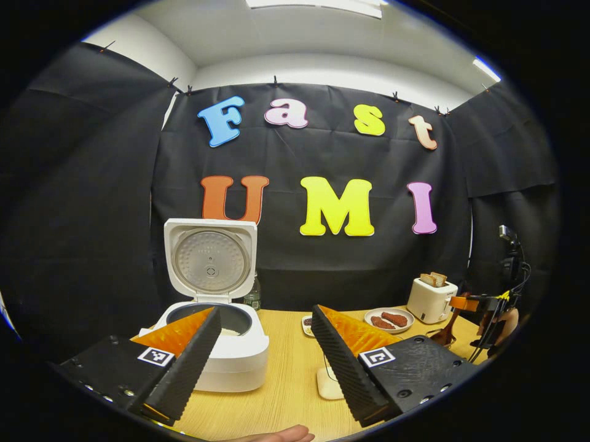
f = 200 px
State how much farther from the camera the spot at pixel [190, 110] is than the spot at pixel [127, 325]. Roughly is fine.
approximately 32cm
Guess how far the spot at pixel [371, 123] is from the lens. Roughly is fine.
approximately 87cm
For the log: distance between the spot at pixel [221, 88] and the spot at pixel [127, 325]? Roughly is fine.
approximately 148cm
How much distance separates the camera from the spot at pixel [257, 256]? Roughly is fine.
approximately 80cm
